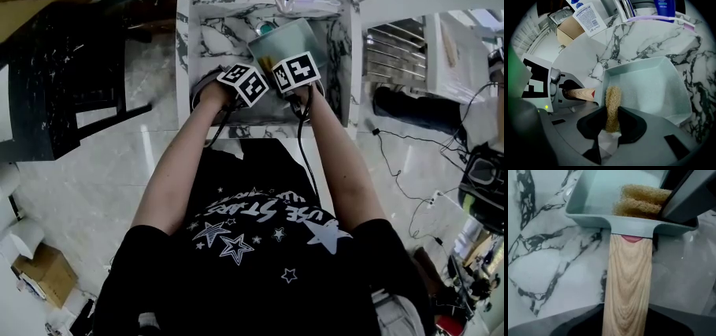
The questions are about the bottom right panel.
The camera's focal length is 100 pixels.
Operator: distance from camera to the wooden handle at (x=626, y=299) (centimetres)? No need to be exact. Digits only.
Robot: 7
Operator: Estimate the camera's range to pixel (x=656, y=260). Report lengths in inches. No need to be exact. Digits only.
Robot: 5
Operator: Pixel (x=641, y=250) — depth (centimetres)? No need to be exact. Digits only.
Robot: 9
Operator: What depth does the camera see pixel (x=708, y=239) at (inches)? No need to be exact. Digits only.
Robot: 5
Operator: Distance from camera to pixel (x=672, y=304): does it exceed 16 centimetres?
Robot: no
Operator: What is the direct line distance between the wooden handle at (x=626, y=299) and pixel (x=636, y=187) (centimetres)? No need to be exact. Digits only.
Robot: 11
